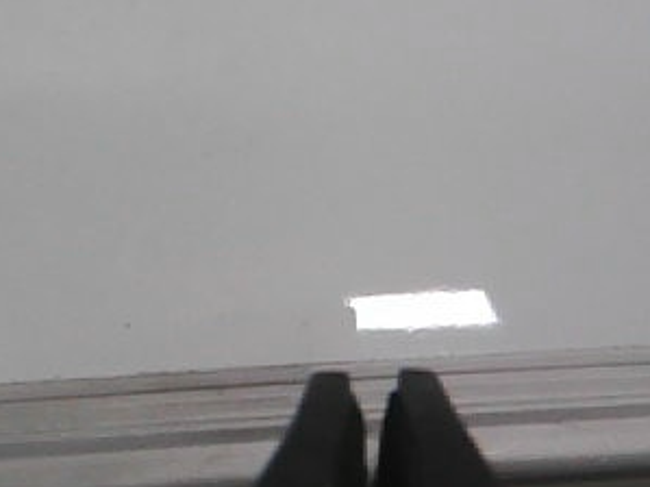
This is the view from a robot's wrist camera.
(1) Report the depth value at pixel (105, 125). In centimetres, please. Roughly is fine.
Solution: 18 centimetres
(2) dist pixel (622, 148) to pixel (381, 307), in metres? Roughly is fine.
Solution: 0.05 metres
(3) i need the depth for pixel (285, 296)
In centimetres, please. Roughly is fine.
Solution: 18 centimetres
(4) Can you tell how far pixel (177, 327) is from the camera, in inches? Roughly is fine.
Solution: 7 inches
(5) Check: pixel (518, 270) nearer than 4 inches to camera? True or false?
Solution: False
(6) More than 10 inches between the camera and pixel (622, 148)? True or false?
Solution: False
